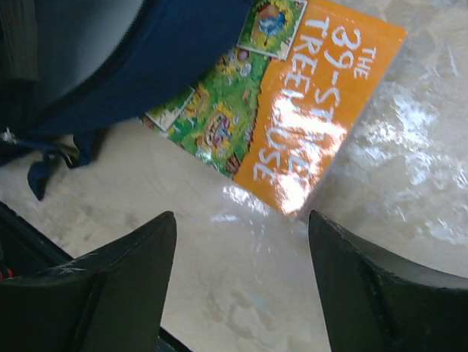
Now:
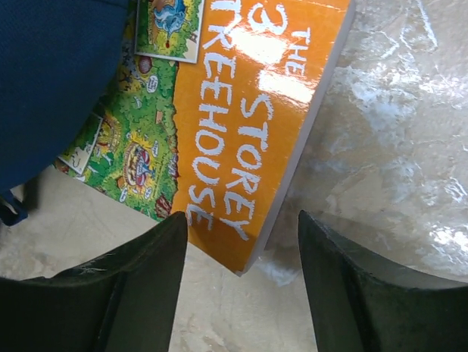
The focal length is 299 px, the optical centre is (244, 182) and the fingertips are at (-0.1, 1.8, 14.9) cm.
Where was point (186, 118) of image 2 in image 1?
[268, 98]
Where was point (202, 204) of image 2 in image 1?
[268, 164]
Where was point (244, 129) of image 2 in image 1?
[315, 111]
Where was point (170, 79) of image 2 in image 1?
[261, 68]
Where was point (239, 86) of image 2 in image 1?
[316, 80]
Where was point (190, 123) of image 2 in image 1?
[271, 102]
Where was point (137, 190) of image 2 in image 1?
[212, 149]
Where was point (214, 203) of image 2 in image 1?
[279, 164]
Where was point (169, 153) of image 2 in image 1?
[248, 123]
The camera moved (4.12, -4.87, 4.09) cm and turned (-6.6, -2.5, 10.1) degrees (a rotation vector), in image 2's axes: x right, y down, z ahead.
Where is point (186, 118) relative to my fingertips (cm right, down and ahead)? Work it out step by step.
In image 1: (268, 98)
Lens distortion: small
Without the rotation = (268, 98) rotated by (6.6, 2.5, -10.1) degrees = (263, 55)
Parallax in x = 263 − 186 = 77 px
Pixels from centre = 263 − 244 = 19 px
Depth = (focal length × move right − pixels from centre × move ahead) / parallax = (299 × 4.12 − 19 × 4.09) / 77 = (1231.88 − 77.71) / 77 = 1154.17 / 77 = 15.0 cm
Right of the camera = (x − centre x) × depth / focal length = (186 − 244) × 15.0 / 299 = -2.9 cm
Down from the camera = (y − centre y) × depth / focal length = (118 − 182) × 15.0 / 299 = -3.2 cm
From the fingertips = (right, down, depth) − fingertips = (-2.9, -3.2, 15.0) − (-0.1, 1.8, 14.9) = (-2.8, -5.0, 0.1) cm
Between the fingers? no
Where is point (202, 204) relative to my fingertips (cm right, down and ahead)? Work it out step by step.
In image 1: (268, 164)
Lens distortion: small
Without the rotation = (268, 164) rotated by (6.6, 2.5, -10.1) degrees = (275, 124)
Parallax in y = 124 − 204 = -80 px
Pixels from centre = 124 − 182 = -58 px
Depth = (focal length × move down − pixels from centre × move ahead) / parallax = (299 × (-4.87) − (-58) × 4.09) / (-80) = (-1456.13 − (-237.22)) / (-80) = -1218.91 / (-80) = 15.2 cm
Right of the camera = (x − centre x) × depth / focal length = (202 − 244) × 15.2 / 299 = -2.1 cm
Down from the camera = (y − centre y) × depth / focal length = (204 − 182) × 15.2 / 299 = 1.1 cm
From the fingertips = (right, down, depth) − fingertips = (-2.1, 1.1, 15.2) − (-0.1, 1.8, 14.9) = (-2.0, -0.7, 0.3) cm
Between the fingers? maybe
